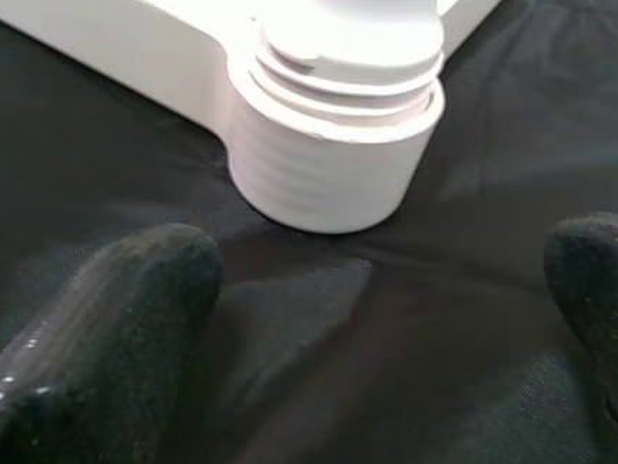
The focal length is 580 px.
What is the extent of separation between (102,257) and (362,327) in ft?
0.168

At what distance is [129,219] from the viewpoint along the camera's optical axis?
0.121m

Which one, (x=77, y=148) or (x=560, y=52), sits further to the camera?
(x=560, y=52)

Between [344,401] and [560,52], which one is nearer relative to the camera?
[344,401]

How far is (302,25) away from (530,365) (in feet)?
0.236

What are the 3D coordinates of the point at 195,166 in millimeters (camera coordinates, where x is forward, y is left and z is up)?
(135, 26, 15)

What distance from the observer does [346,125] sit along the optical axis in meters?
0.101

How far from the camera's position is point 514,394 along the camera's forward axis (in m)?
0.100

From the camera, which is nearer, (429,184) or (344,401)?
(344,401)

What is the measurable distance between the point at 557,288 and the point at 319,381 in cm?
4.2

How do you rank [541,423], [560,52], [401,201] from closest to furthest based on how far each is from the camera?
1. [541,423]
2. [401,201]
3. [560,52]

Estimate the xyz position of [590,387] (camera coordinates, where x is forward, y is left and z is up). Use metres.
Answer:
(0.101, -0.049, -0.027)

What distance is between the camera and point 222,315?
108 millimetres

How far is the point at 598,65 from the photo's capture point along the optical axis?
204 mm

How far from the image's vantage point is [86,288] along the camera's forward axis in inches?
2.81

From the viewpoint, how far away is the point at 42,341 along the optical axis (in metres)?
0.063

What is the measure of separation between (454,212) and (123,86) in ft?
0.291

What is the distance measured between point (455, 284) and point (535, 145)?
6.4 centimetres

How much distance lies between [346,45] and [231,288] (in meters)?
0.050

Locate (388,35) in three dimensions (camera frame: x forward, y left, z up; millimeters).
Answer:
(94, -13, 33)

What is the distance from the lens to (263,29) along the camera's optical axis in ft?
0.328

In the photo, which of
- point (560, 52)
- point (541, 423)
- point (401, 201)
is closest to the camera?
point (541, 423)

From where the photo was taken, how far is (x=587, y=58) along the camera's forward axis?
0.207 meters
